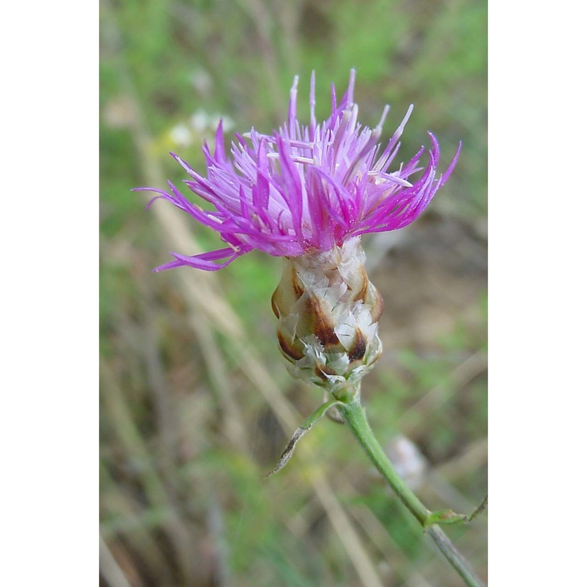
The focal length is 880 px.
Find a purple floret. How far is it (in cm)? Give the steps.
Pixel: (303, 185)
Edge pixels: (151, 201), (458, 152)
Span in pixels = √((458 - 151)² + (201 - 152)²) = 311 px
True span ≈ 3.5 cm
Distance = focal length × true span / span in pixels = 880 × 3.5 / 311 = 9.9 cm
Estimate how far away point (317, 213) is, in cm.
9.7
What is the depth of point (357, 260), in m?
0.102
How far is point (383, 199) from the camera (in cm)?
10.0
